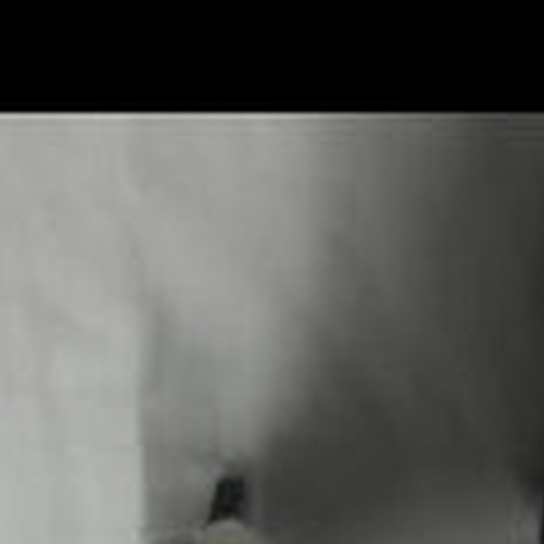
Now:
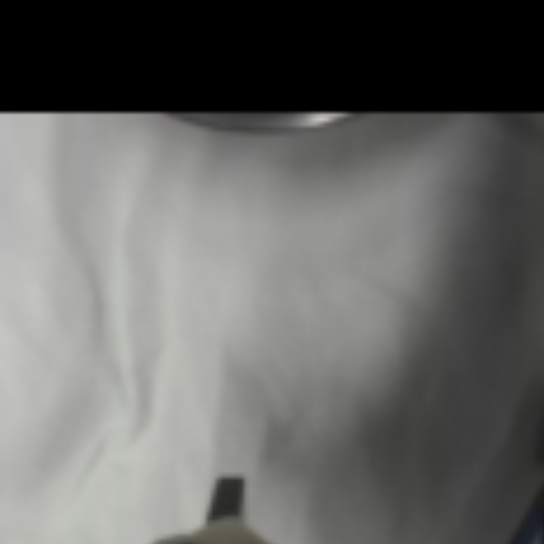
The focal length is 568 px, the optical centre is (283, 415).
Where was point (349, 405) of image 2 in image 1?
out of view
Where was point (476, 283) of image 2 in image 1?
out of view
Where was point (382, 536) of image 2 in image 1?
out of view
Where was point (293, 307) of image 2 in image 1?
out of view
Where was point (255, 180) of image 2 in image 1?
out of view
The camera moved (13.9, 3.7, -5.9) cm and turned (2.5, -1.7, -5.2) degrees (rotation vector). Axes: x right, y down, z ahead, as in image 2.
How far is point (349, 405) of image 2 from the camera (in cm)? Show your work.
In image 1: out of view, so can't triangulate
Estimated depth ≈ 18.6 cm
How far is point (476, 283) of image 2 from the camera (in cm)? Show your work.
In image 1: out of view, so can't triangulate
Estimated depth ≈ 17.0 cm
